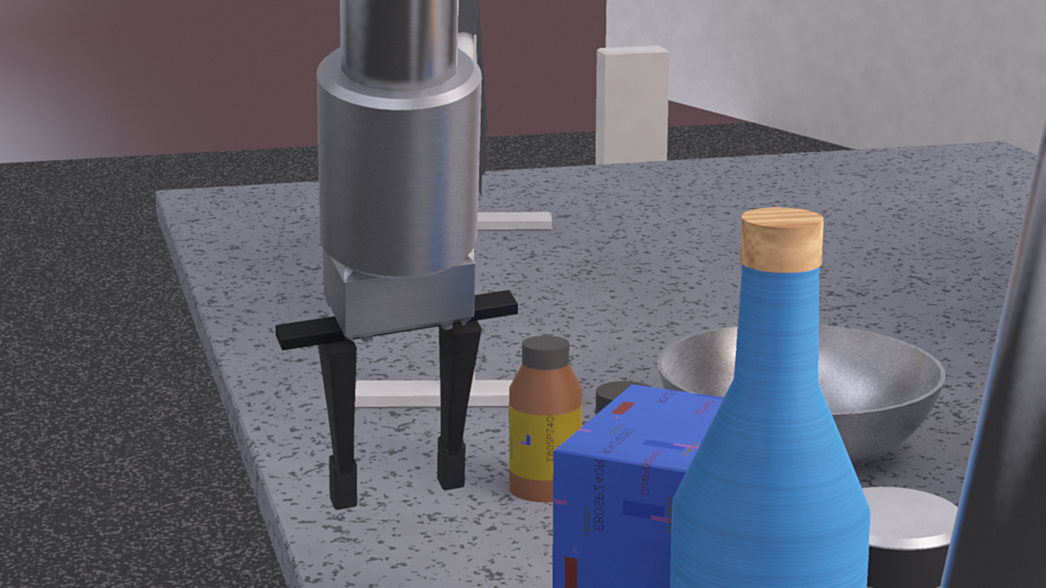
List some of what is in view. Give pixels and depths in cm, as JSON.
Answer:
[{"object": "bottle", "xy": [541, 415], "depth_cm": 121.6}]

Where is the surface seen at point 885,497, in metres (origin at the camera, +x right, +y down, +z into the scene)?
(0.214, 0.121, 1.150)

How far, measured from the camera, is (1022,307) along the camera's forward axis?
1.554 feet

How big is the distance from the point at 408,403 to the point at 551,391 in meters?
0.210

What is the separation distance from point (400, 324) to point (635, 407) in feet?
0.447

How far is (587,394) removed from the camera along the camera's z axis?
1430 mm

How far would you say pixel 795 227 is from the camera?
2.306ft

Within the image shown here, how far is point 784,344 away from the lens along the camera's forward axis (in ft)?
2.345

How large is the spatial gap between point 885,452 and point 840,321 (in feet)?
1.149

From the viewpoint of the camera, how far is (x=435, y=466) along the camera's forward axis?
1292 millimetres

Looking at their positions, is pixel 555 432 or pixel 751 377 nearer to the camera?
pixel 751 377

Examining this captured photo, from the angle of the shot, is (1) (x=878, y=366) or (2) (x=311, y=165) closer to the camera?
(1) (x=878, y=366)

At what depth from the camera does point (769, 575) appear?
0.717 metres

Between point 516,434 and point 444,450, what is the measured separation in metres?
0.384

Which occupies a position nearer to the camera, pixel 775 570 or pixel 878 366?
pixel 775 570

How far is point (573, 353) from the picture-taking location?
1522 mm

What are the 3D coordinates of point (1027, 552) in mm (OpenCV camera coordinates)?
(127, 65, 489)

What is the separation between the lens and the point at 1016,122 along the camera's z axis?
4.987 metres
